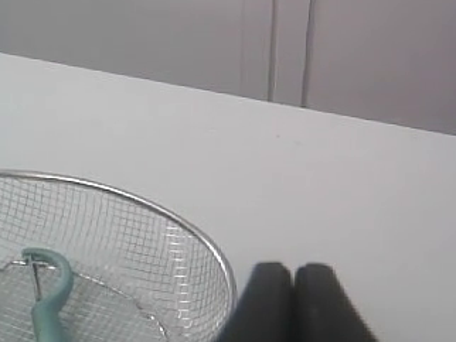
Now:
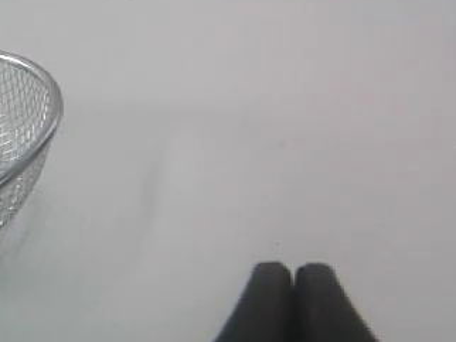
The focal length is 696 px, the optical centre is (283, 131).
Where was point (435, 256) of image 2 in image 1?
out of view
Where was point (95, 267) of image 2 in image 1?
out of view
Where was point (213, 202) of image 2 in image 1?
out of view
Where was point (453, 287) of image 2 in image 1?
out of view
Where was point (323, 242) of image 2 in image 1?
out of view
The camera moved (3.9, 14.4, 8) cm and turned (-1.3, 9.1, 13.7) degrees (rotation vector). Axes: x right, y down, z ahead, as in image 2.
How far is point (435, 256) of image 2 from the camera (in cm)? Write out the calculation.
Same point in image 1: out of view, so can't triangulate
Depth by eye ≈ 35.8 cm
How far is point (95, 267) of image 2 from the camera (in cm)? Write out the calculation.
Same point in image 1: out of view, so can't triangulate
Depth by eye ≈ 35.9 cm
